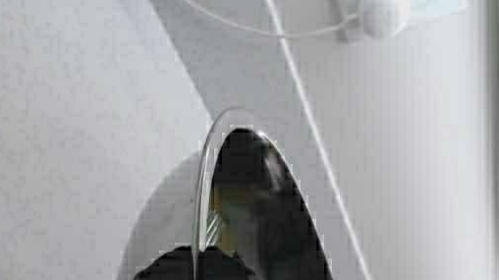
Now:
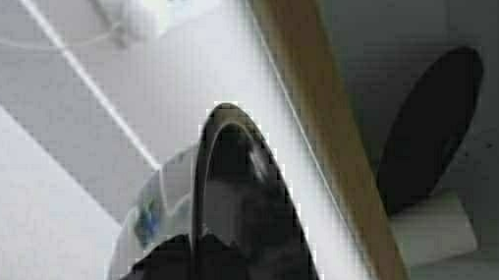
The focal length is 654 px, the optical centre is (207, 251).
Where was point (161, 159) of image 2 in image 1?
[338, 168]
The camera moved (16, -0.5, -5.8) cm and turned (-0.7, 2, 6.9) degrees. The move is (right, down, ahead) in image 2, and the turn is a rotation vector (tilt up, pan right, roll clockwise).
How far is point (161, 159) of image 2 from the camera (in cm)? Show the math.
Same point in image 1: (338, 168)
Lens distortion: small
Without the rotation = (338, 168) rotated by (0.7, -2, -6.9) degrees = (303, 147)
Disparity in x = 303 − 161 = 142 px
Pixels from centre = 303 − 207 = 96 px
Depth = (focal length × move right − pixels from centre × move ahead) ÷ disparity = (654 × 16 − 96 × (-5.8)) ÷ 142 = (10464 − (-556.8)) ÷ 142 = 11020.8 ÷ 142 = 77.6 cm
